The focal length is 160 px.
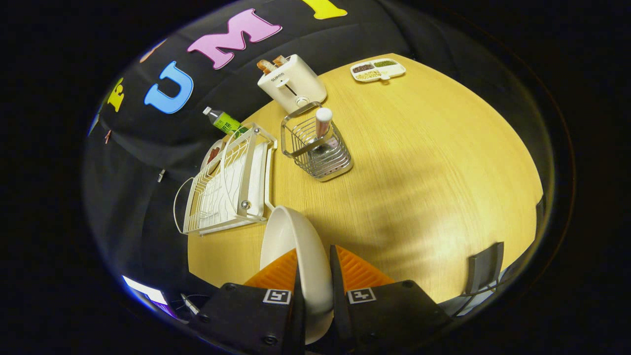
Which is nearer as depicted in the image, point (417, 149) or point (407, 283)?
point (407, 283)

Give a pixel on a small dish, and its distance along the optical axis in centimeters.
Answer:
[213,154], 63.1 centimeters

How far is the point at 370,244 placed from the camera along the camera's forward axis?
0.175 meters

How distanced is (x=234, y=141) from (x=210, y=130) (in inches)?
21.17

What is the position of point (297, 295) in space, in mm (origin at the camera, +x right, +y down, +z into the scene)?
(-12, 71, 69)

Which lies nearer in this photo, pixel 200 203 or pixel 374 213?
pixel 374 213

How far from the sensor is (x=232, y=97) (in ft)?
1.824

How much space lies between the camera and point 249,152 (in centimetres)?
28.6

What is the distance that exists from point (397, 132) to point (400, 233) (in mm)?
173

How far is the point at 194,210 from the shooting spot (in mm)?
547

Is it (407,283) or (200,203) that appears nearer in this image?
(407,283)

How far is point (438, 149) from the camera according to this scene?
175mm

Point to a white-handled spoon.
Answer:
[323,125]

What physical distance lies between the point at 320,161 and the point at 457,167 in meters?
0.187

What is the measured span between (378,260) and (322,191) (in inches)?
5.62

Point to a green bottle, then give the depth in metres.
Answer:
(224, 121), 0.413 metres

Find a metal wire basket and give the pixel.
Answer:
(317, 148)

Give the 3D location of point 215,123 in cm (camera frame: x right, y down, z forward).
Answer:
(-33.6, -22.2, 40.5)

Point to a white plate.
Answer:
[291, 236]

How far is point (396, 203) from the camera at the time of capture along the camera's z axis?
18.0cm

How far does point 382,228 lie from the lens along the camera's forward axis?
0.177 metres

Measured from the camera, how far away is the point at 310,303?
6.6 cm

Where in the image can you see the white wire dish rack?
[227,187]
